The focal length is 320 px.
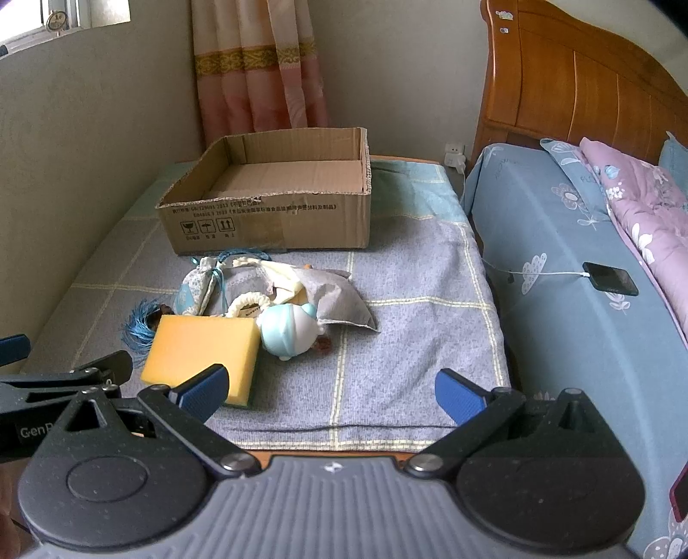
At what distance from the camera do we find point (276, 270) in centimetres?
33.6

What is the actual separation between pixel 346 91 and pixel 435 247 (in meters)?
0.979

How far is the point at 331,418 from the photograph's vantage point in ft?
0.801

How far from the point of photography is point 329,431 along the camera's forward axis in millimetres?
237

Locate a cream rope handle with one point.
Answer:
(247, 301)

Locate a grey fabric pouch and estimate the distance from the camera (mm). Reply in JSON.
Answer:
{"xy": [340, 301], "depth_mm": 283}

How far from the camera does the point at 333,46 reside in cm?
90.7

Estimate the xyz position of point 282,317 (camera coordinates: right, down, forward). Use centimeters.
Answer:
(-4.3, 1.8, 26.1)

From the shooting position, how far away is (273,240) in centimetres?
36.7

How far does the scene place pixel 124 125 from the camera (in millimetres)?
448

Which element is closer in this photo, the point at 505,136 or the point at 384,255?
the point at 384,255

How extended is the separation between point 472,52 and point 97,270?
132.9 cm

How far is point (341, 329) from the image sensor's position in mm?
305

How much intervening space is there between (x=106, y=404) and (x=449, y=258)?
1.191 feet

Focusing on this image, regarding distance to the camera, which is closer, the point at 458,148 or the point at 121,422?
the point at 121,422

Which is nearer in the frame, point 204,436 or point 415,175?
point 204,436

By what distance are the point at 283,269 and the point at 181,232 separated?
145mm

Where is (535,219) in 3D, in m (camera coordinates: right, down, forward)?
(0.511, -0.195, 0.685)

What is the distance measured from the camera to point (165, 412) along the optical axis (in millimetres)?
73
